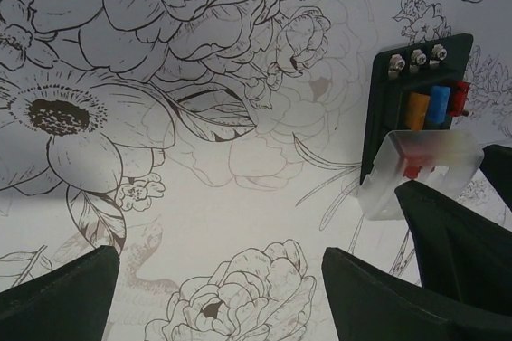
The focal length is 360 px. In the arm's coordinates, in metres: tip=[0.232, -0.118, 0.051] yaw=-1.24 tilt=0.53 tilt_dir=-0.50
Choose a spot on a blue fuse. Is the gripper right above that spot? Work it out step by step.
Blue fuse: at (440, 92)
Going straight down, the gripper lands at: (174, 202)
Error right in the image ~ 0.141 m
Error up in the image ~ 0.051 m
Image right, in the arm's axes = (cos(yaw), sin(yaw)) = (cos(-1.24), sin(-1.24)) = (0.325, -0.946)
Image up, in the arm's axes = (-sin(yaw), cos(yaw)) = (0.946, 0.325)
Move = error right * image right + error up * image up = 0.141 * (0.325, -0.946) + 0.051 * (0.946, 0.325) = (0.094, -0.117) m
Target = tip + move = (0.232, -0.118) + (0.094, -0.117) = (0.326, -0.235) m
Distance to move = sqrt(0.094**2 + (-0.117)**2) = 0.150 m
Lined up (within 0.02 m)? 0.150 >= 0.02, so no
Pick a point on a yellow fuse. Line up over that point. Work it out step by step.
Yellow fuse: at (418, 101)
Going straight down, the gripper lands at: (174, 202)
Error right in the image ~ 0.131 m
Error up in the image ~ 0.046 m
Image right, in the arm's axes = (cos(yaw), sin(yaw)) = (cos(-1.24), sin(-1.24)) = (0.325, -0.946)
Image up, in the arm's axes = (-sin(yaw), cos(yaw)) = (0.946, 0.325)
Move = error right * image right + error up * image up = 0.131 * (0.325, -0.946) + 0.046 * (0.946, 0.325) = (0.086, -0.109) m
Target = tip + move = (0.232, -0.118) + (0.086, -0.109) = (0.318, -0.227) m
Distance to move = sqrt(0.086**2 + (-0.109)**2) = 0.139 m
Lined up to begin with (within 0.02 m)? 0.139 >= 0.02, so no
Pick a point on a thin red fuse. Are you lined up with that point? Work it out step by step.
Thin red fuse: at (460, 88)
Going straight down, the gripper lands at: (174, 202)
Error right in the image ~ 0.158 m
Error up in the image ~ 0.051 m
Image right, in the arm's axes = (cos(yaw), sin(yaw)) = (cos(-1.24), sin(-1.24)) = (0.325, -0.946)
Image up, in the arm's axes = (-sin(yaw), cos(yaw)) = (0.946, 0.325)
Move = error right * image right + error up * image up = 0.158 * (0.325, -0.946) + 0.051 * (0.946, 0.325) = (0.100, -0.133) m
Target = tip + move = (0.232, -0.118) + (0.100, -0.133) = (0.332, -0.251) m
Distance to move = sqrt(0.100**2 + (-0.133)**2) = 0.166 m
Lined up (within 0.02 m)? 0.166 >= 0.02, so no
